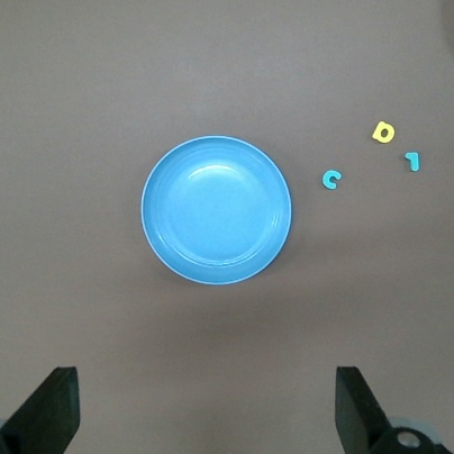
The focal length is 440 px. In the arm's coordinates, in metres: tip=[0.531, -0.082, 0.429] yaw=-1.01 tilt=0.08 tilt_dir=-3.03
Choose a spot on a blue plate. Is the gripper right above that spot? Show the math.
Blue plate: pixel (216, 209)
Where the gripper would land: (240, 205)
Gap right in the picture ≈ -0.032 m
Gap up in the picture ≈ -0.004 m
Picture right, in the arm's axes = (cos(yaw), sin(yaw)) = (cos(-1.01), sin(-1.01)) = (0.532, -0.847)
Picture up, in the arm's axes = (-sin(yaw), cos(yaw)) = (0.847, 0.532)
Move = gap right × picture right + gap up × picture up = -0.032 × (0.532, -0.847) + (-0.004) × (0.847, 0.532) = (-0.020, 0.025) m
Target = tip + move = (0.531, -0.082) + (-0.020, 0.025) = (0.511, -0.057) m
Length of the move = √((-0.020)² + 0.025²) = 0.032 m
Lined up (within 0.02 m)? 0.032 ≥ 0.02, so no
